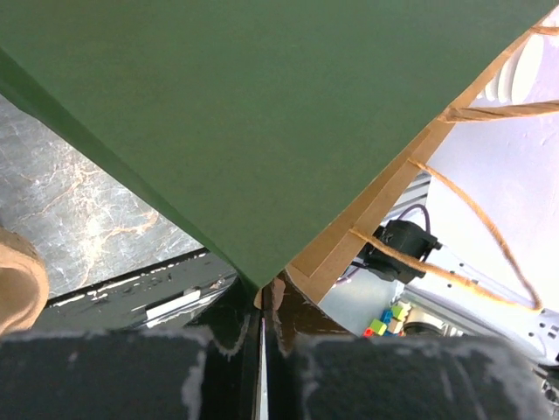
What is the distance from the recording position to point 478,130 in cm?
74.9

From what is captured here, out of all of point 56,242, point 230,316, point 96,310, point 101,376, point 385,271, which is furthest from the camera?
point 385,271

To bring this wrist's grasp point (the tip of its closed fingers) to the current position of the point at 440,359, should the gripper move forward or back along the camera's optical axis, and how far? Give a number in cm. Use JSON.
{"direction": "back", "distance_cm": 11.7}

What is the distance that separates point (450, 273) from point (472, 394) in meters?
0.526

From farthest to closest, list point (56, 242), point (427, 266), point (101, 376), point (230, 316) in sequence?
1. point (427, 266)
2. point (56, 242)
3. point (230, 316)
4. point (101, 376)

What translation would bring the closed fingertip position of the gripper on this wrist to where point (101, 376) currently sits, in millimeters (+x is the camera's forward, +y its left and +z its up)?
(-118, 8, 5)

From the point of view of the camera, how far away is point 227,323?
79 millimetres

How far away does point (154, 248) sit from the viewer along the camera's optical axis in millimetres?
396

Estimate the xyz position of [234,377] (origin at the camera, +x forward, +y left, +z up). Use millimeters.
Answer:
(46, 6, -21)

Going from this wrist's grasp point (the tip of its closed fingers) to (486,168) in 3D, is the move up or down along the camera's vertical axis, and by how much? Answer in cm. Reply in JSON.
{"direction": "up", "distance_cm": 10.1}

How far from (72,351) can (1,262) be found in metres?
0.259

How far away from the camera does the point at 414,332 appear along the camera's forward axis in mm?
919

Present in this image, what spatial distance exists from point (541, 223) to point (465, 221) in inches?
5.30

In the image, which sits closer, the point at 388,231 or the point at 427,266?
the point at 427,266

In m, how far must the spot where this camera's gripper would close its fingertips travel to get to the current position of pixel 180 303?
0.329

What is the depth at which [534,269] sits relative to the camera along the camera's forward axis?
0.735 m

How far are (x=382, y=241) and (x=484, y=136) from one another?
0.367 m

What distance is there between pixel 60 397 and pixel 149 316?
16.65 inches

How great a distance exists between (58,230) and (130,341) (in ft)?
1.117

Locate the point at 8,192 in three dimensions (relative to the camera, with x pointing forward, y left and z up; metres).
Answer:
(0.286, 0.212, 0.013)

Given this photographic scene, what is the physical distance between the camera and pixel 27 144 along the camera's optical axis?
0.285m

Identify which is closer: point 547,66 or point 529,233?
point 547,66

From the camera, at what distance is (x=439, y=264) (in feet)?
1.787

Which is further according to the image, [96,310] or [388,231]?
[388,231]

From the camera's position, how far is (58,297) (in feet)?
1.121

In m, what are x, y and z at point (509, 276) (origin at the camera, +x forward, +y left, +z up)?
(0.769, -0.463, -0.135)

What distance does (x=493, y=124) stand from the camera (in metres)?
0.726
